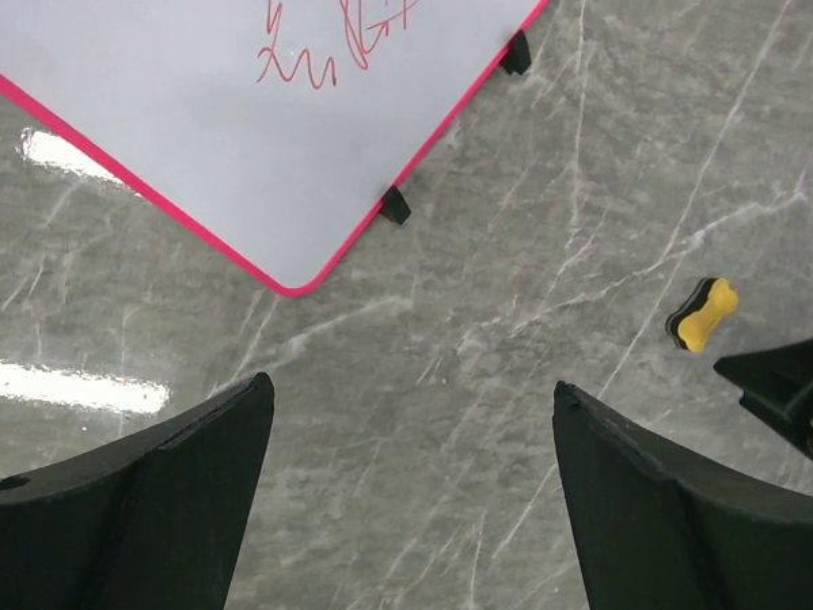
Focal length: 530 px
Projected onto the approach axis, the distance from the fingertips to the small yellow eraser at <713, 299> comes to 259 mm.
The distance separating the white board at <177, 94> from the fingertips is 187 mm.
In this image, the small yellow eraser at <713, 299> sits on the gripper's right.
